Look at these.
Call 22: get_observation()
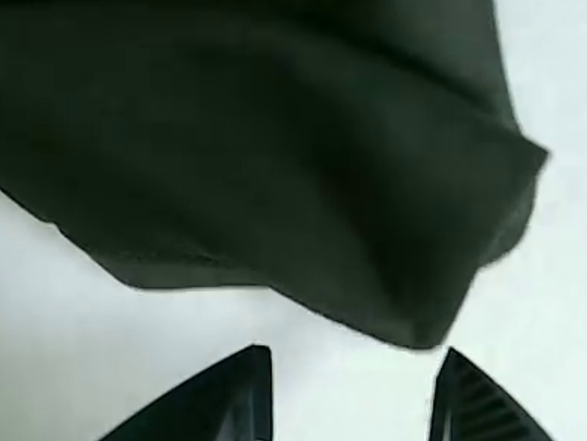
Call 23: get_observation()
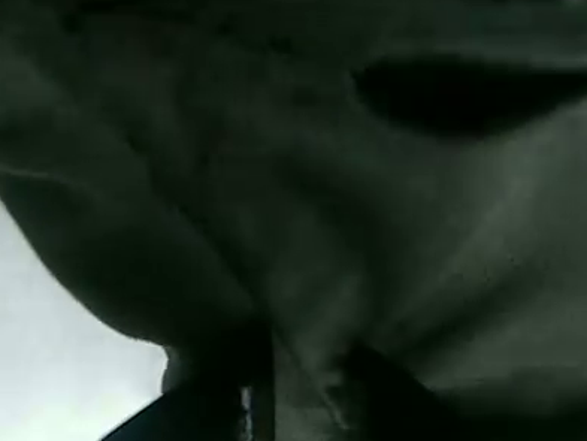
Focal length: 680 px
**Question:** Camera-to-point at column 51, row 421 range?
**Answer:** 132 millimetres

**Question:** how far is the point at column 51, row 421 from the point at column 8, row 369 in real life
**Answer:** 14 millimetres

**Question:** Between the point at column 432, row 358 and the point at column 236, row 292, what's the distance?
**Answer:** 43 millimetres

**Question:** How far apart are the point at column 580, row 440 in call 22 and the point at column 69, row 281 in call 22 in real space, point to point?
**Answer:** 137 millimetres

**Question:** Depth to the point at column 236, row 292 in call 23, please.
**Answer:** 127 millimetres

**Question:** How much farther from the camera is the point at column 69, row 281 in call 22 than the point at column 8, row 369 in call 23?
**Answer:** 36 millimetres

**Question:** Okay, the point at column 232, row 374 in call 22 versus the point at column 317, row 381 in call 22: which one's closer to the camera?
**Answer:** the point at column 232, row 374 in call 22

